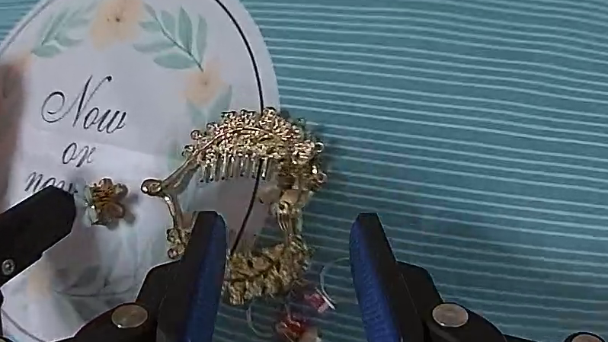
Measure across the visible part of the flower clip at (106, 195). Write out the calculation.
Physical span ~ 2.2 cm
Endpoints: (102, 178), (114, 227)
Span in pixels = sqrt((114 - 102)**2 + (227 - 178)**2) = 50 px
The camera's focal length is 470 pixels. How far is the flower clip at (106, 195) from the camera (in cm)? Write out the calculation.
Distance = focal length * physical span / span in pixels = 470 * 2.2 / 50 = 20.7 cm
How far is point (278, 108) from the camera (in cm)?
18.3
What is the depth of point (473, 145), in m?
0.157
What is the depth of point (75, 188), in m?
0.201
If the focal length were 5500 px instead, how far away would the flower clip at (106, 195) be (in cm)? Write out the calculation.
Distance = focal length * physical span / span in pixels = 5500 * 2.2 / 50 = 242.0 cm
